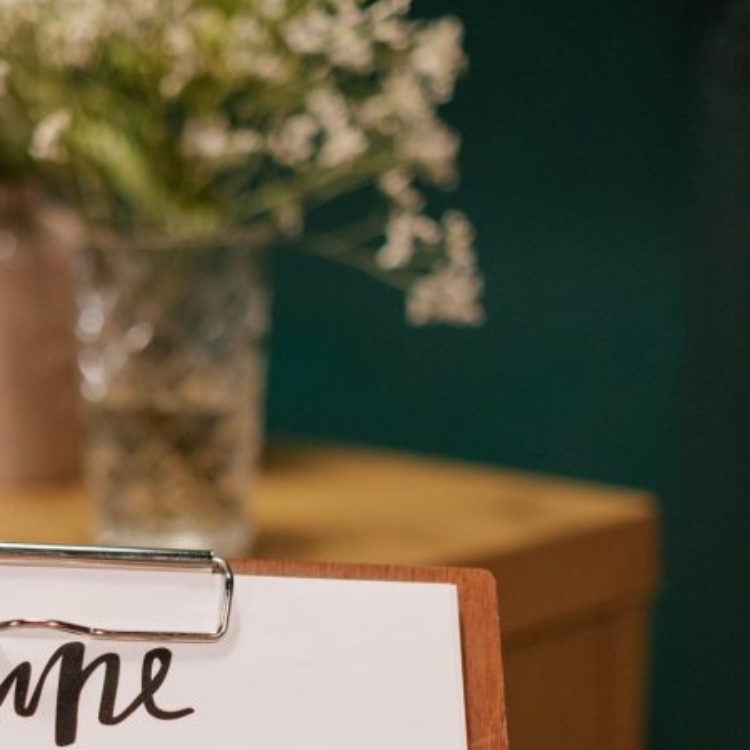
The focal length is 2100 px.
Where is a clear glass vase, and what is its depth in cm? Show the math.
Pixel: (172, 389)
Edge pixels: (169, 245), (175, 545)
Size in the image = sqrt((175 - 169)^2 + (545 - 245)^2) = 300 px
Physical size ≈ 12.9 cm
Distance from the camera = focal length * physical size / size in the image = 2100 * 12.9 / 300 = 90.3 cm
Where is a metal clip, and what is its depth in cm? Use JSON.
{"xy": [45, 560], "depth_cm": 65.0}
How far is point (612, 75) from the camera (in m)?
1.31
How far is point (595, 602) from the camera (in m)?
0.95
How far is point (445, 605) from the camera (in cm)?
64.7
